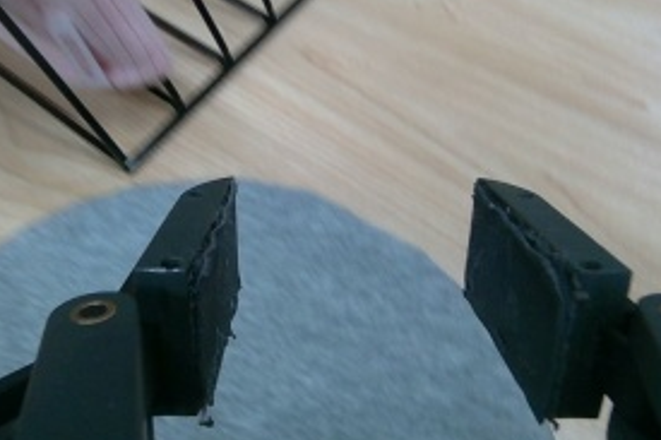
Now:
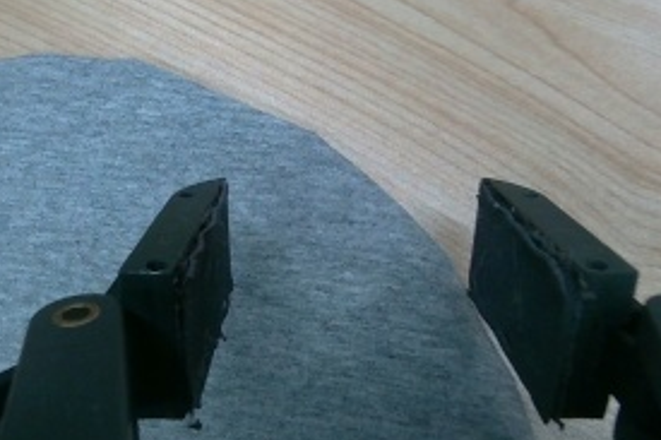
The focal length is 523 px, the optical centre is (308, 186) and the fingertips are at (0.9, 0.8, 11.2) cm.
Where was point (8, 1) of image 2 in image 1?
[214, 139]
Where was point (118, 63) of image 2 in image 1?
[292, 190]
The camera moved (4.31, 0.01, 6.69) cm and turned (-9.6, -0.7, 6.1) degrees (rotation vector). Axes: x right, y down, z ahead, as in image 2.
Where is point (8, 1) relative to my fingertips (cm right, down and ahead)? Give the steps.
Match in image 1: (214, 139)
Lens distortion: small
Without the rotation = (214, 139) rotated by (9.6, 0.7, -6.1) degrees = (209, 59)
Disparity in x = 209 - 8 = 201 px
Pixels from centre = 209 - 308 = -99 px
Depth = (focal length * move right - pixels from centre * move ahead) / disparity = (523 * 4.31 - (-99) * 6.69) / 201 = (2254.13 - (-662.31)) / 201 = 2916.44 / 201 = 14.5 cm
Right of the camera = (x - centre x) * depth / focal length = (8 - 308) * 14.5 / 523 = -8.3 cm
Down from the camera = (y - centre y) * depth / focal length = (1 - 186) * 14.5 / 523 = -5.1 cm
From the fingertips = (right, down, depth) - fingertips = (-8.3, -5.1, 14.5) - (0.9, 0.8, 11.2) = (-9.2, -5.9, 3.3) cm
Is that point where the fingertips would close? no
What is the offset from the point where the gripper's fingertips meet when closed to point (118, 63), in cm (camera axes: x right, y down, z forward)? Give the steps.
Match in image 1: (292, 190)
Lens distortion: small
Without the rotation = (292, 190) rotated by (9.6, 0.7, -6.1) degrees = (294, 103)
Disparity in x = 294 - 118 = 176 px
Pixels from centre = 294 - 308 = -14 px
Depth = (focal length * move right - pixels from centre * move ahead) / disparity = (523 * 4.31 - (-14) * 6.69) / 176 = (2254.13 - (-93.66)) / 176 = 2347.79 / 176 = 13.3 cm
Right of the camera = (x - centre x) * depth / focal length = (118 - 308) * 13.3 / 523 = -4.8 cm
Down from the camera = (y - centre y) * depth / focal length = (63 - 186) * 13.3 / 523 = -3.1 cm
From the fingertips = (right, down, depth) - fingertips = (-4.8, -3.1, 13.3) - (0.9, 0.8, 11.2) = (-5.7, -3.9, 2.1) cm
Is that point where the fingertips would close? no
